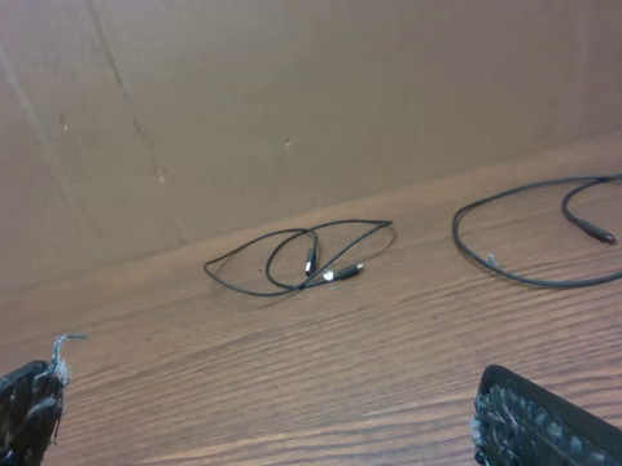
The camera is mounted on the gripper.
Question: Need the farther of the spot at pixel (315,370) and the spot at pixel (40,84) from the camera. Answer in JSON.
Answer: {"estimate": "spot at pixel (40,84)"}

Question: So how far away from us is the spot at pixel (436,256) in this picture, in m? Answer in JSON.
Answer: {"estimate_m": 0.452}

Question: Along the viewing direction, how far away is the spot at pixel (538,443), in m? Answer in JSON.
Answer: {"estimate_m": 0.080}

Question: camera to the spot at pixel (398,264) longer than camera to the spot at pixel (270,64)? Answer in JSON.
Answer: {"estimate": false}

